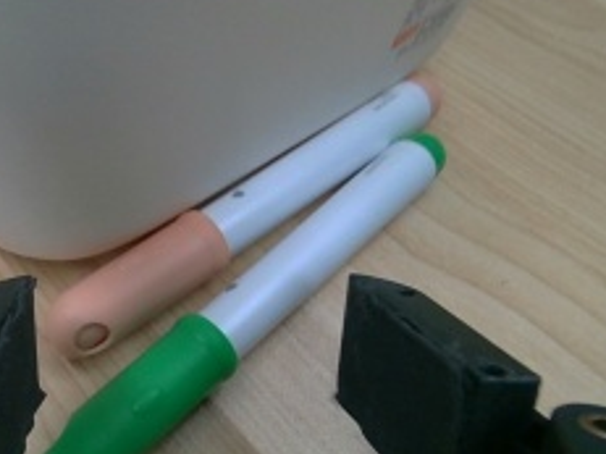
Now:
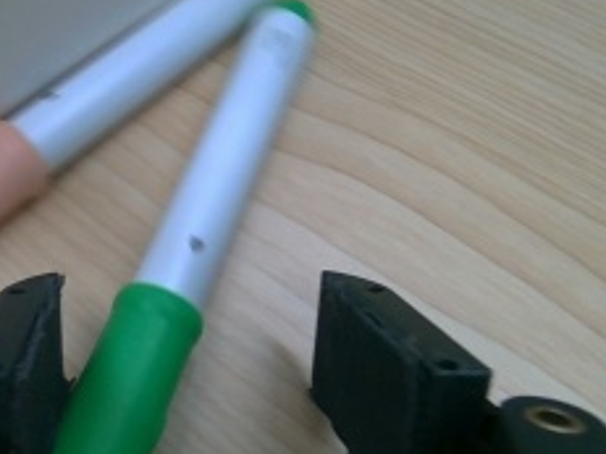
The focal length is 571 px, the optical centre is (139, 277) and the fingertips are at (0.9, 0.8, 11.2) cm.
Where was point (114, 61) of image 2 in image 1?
[289, 167]
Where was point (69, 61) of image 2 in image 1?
[257, 162]
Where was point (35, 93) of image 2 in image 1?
[226, 188]
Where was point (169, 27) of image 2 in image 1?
[336, 142]
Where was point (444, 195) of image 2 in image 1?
[573, 322]
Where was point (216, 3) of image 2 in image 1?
[375, 125]
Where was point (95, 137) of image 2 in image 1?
[266, 231]
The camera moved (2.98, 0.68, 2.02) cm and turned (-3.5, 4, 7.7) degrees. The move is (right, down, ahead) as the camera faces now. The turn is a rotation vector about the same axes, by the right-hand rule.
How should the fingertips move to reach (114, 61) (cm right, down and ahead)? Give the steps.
Same point in image 1: (289, 167)
Lens distortion: small
With the camera's turn undone = (289, 167) rotated by (3.5, -4, -7.7) degrees = (231, 116)
Parallax in x = 231 − 114 = 117 px
Pixels from centre = 231 − 139 = 92 px
Depth = (focal length × move right − pixels from centre × move ahead) / parallax = (571 × 2.98 − 92 × 2.02) / 117 = (1701.58 − 185.84) / 117 = 1515.74 / 117 = 13.0 cm
Right of the camera = (x − centre x) × depth / focal length = (114 − 139) × 13.0 / 571 = -0.6 cm
Down from the camera = (y − centre y) × depth / focal length = (61 − 277) × 13.0 / 571 = -4.9 cm
Offset = (right, down, depth) − fingertips = (-0.6, -4.9, 13.0) − (0.9, 0.8, 11.2) = (-1.5, -5.7, 1.8) cm
If I closed now, would that point be between the fingertips? no
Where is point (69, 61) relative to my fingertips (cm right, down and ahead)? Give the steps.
Same point in image 1: (257, 162)
Lens distortion: small
With the camera's turn undone = (257, 162) rotated by (3.5, -4, -7.7) degrees = (199, 115)
Parallax in x = 199 − 69 = 130 px
Pixels from centre = 199 − 139 = 60 px
Depth = (focal length × move right − pixels from centre × move ahead) / parallax = (571 × 2.98 − 60 × 2.02) / 130 = (1701.58 − 121.2) / 130 = 1580.38 / 130 = 12.2 cm
Right of the camera = (x − centre x) × depth / focal length = (69 − 139) × 12.2 / 571 = -1.5 cm
Down from the camera = (y − centre y) × depth / focal length = (61 − 277) × 12.2 / 571 = -4.6 cm
Offset = (right, down, depth) − fingertips = (-1.5, -4.6, 12.2) − (0.9, 0.8, 11.2) = (-2.4, -5.4, 1.0) cm
If I closed now, would that point be between the fingertips? no
